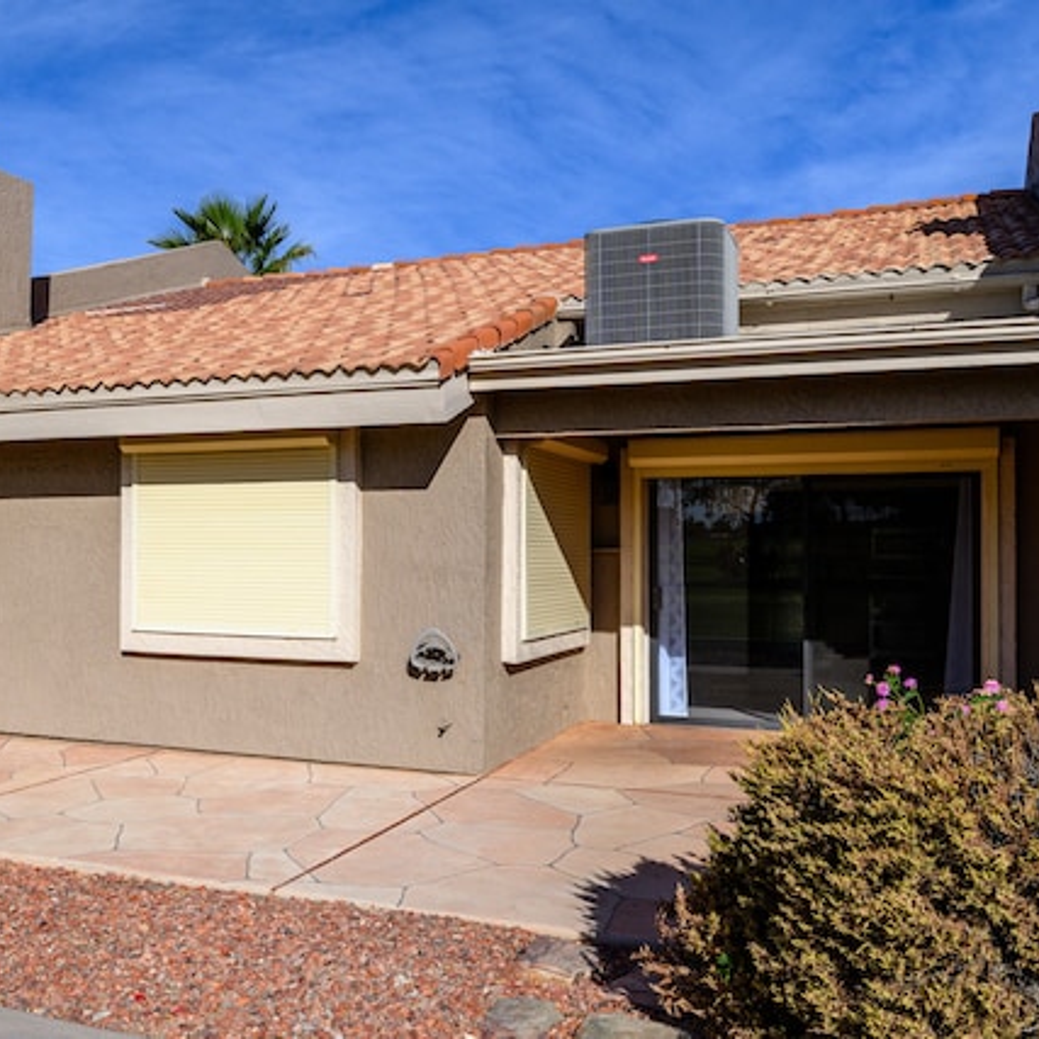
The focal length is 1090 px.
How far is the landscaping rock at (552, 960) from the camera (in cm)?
505.5
